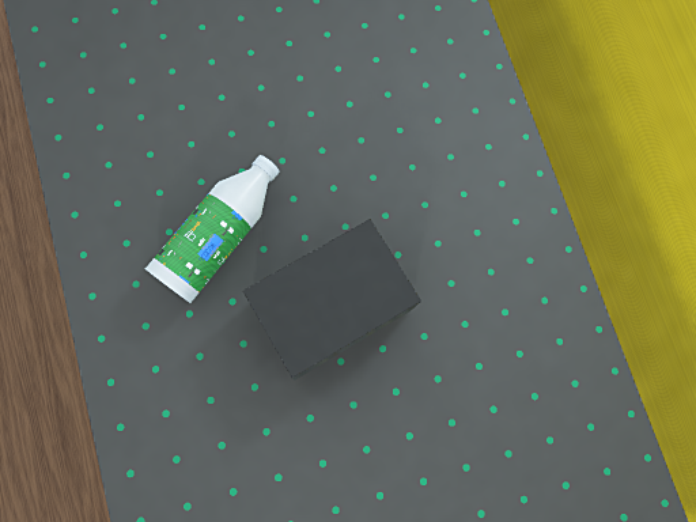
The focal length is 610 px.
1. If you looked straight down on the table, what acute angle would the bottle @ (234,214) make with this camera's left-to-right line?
54°
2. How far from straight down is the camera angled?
13°
